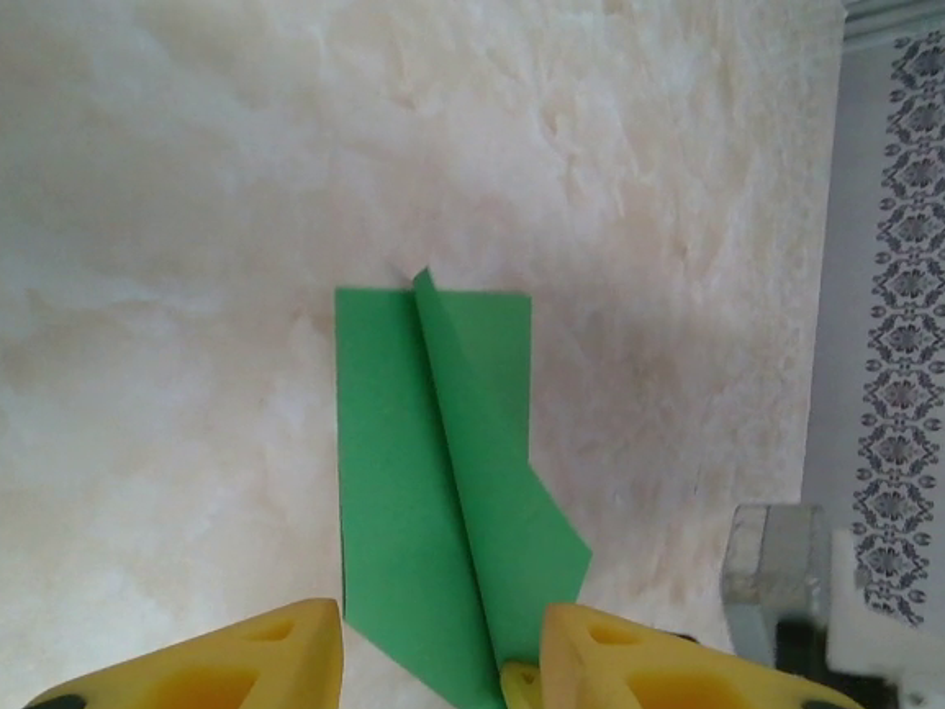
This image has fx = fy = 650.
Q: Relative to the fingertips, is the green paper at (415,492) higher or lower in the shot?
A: higher
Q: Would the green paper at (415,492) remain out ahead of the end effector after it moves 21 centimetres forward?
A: no
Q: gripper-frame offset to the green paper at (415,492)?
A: left: 0.9 centimetres / down: 5.0 centimetres / forward: 11.0 centimetres
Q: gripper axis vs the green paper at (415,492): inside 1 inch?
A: no
